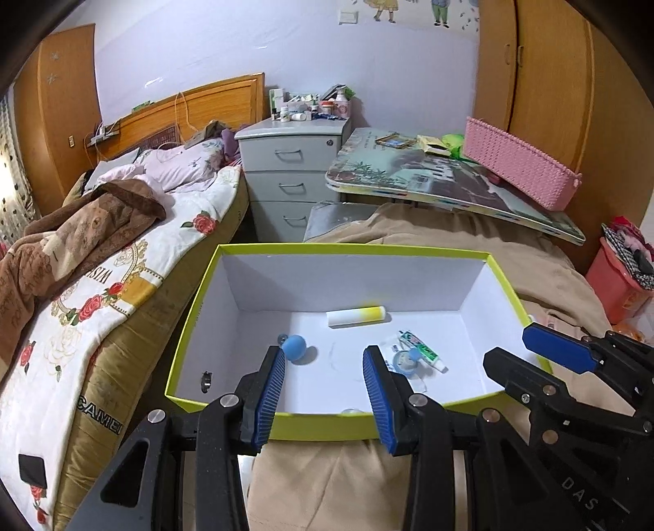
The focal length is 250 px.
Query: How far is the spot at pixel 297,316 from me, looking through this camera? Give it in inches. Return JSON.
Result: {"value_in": 11.0}
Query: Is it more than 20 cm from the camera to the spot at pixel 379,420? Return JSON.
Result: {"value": false}
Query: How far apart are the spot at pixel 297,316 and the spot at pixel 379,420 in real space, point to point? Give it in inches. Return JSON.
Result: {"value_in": 8.0}
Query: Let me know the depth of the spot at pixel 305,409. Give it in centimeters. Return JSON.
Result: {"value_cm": 20.7}
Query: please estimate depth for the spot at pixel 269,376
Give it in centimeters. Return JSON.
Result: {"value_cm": 9.3}
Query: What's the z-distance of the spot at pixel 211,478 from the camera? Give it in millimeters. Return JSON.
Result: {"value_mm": 43}
